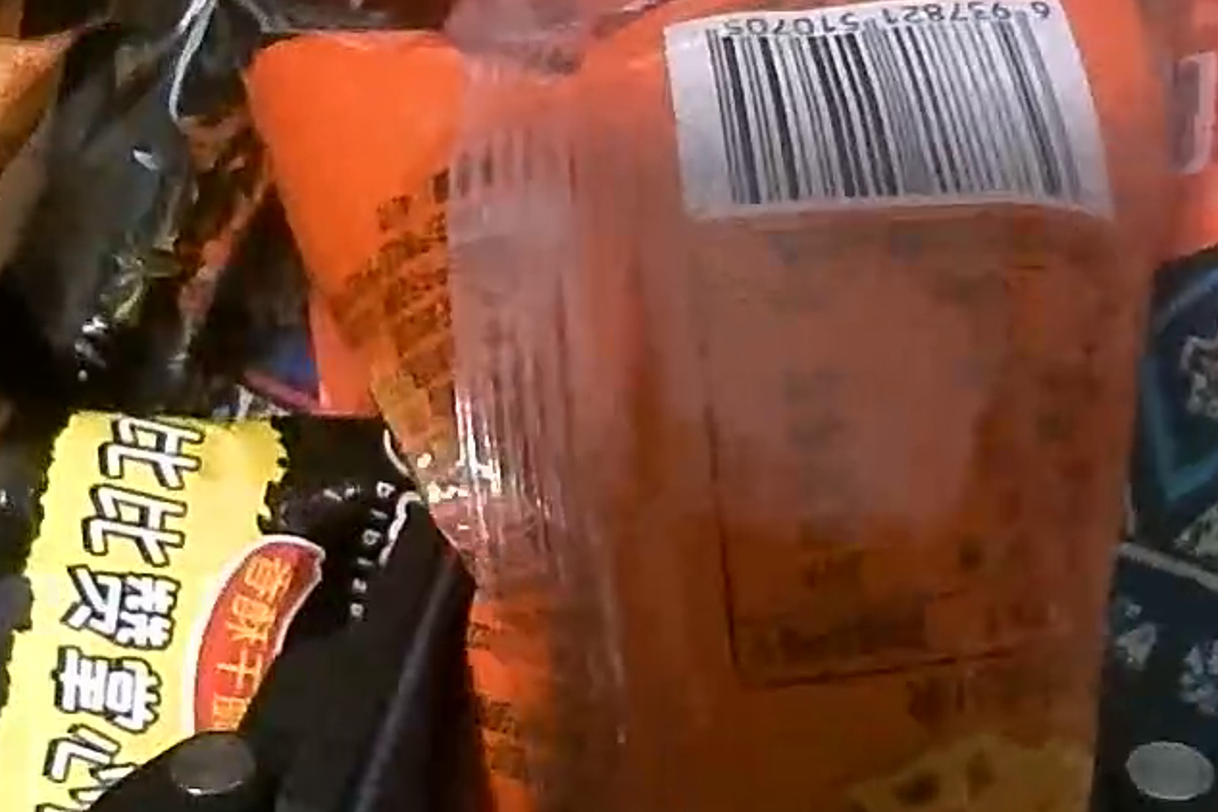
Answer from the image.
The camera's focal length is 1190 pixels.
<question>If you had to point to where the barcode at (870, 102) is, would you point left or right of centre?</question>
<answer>Right</answer>
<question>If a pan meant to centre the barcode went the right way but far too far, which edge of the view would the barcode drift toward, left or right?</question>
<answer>Left</answer>
